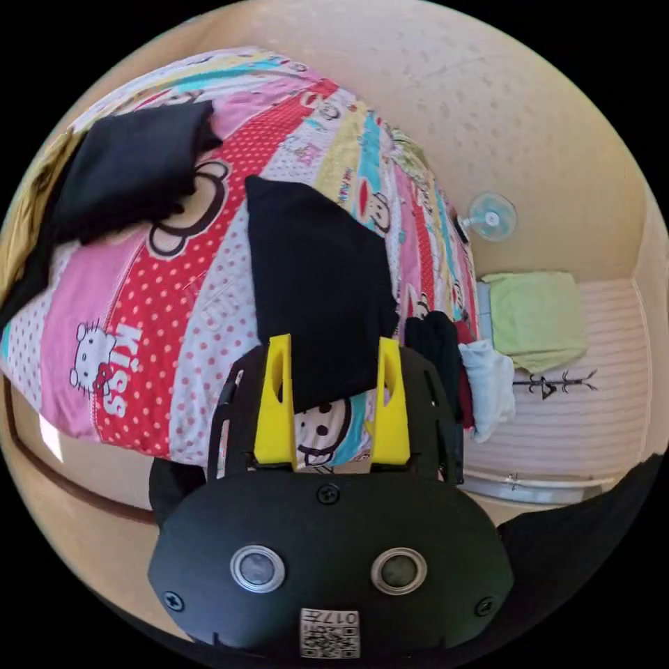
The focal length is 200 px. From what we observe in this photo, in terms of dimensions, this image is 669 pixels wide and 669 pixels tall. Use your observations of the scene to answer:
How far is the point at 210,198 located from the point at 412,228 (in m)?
0.67

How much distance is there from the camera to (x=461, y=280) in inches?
37.54

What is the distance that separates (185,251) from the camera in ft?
0.67

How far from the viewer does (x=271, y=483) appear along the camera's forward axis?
48 millimetres

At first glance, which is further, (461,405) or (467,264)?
(467,264)

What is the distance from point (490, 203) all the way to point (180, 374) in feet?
5.63

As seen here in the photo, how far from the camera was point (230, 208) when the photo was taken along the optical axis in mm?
243

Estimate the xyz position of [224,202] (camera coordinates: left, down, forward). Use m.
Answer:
(0.180, -0.220, 0.236)

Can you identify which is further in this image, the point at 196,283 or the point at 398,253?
the point at 398,253

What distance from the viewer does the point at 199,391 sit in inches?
8.00

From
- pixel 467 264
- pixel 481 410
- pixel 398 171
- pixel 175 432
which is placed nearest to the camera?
pixel 175 432

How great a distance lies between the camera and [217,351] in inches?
8.83

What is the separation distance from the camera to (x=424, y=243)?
0.69 metres

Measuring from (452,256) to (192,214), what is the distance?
1132 millimetres

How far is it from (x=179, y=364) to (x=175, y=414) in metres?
0.06

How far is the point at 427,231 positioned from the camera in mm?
736

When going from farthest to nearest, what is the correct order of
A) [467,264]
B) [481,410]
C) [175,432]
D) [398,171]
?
[467,264] > [398,171] > [481,410] > [175,432]

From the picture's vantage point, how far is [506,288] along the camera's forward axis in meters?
1.59

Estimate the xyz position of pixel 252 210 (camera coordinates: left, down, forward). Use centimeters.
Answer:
(13.6, -20.7, 25.7)

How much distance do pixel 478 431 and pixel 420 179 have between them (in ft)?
3.89

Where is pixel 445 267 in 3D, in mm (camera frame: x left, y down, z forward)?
(-499, -342, 799)

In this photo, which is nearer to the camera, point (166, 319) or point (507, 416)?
point (166, 319)

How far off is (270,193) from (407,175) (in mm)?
889
